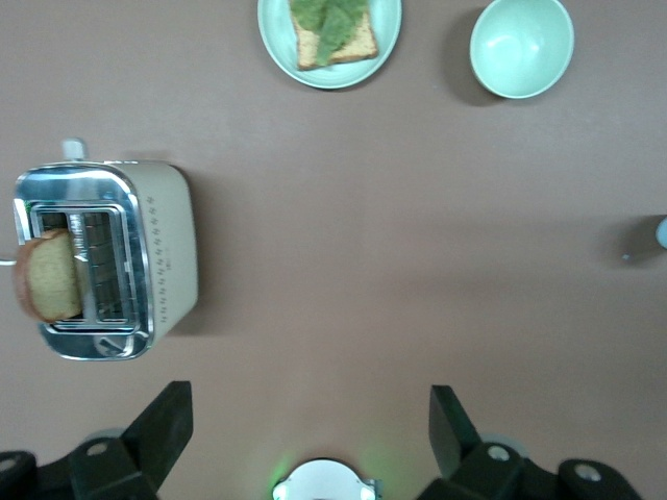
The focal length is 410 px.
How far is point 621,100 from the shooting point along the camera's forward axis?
0.600 metres

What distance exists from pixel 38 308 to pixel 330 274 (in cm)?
39.5

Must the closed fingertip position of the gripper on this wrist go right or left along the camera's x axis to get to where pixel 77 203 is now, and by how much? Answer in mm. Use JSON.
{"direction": "left", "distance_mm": 293}

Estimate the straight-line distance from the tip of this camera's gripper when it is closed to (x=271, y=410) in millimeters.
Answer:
616

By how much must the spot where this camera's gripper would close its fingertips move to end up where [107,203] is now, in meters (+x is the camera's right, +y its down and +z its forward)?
(-0.258, -0.122, 0.306)

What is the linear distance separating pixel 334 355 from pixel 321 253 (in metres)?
0.183

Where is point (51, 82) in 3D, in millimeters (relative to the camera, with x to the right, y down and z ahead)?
(-436, -263, 612)

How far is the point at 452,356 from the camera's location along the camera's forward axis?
2.289 ft

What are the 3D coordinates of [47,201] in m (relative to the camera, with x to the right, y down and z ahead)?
(-0.340, -0.062, 0.470)

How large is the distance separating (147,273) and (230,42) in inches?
14.21

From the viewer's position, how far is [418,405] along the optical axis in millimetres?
720

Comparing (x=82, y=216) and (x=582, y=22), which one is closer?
(x=82, y=216)

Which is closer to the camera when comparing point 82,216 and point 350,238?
point 82,216

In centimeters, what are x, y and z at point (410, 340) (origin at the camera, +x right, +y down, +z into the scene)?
(12.6, 14.7, 69.3)

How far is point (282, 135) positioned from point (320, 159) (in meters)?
0.068

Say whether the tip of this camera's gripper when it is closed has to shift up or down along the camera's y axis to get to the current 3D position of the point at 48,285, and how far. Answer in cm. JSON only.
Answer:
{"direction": "up", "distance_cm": 2.5}

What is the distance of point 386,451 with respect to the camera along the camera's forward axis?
0.743 m

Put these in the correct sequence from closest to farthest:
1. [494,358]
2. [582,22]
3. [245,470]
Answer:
[582,22]
[494,358]
[245,470]

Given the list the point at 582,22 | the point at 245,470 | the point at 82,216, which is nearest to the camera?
the point at 82,216

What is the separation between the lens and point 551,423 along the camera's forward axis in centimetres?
72.2

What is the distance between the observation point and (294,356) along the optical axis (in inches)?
27.73

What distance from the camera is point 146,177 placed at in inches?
20.10

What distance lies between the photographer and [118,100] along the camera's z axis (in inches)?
24.25

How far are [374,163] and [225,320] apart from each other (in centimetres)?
36.2

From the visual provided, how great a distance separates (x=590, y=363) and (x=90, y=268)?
31.07 inches

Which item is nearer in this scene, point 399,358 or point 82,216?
point 82,216

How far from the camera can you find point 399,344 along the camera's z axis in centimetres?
69.5
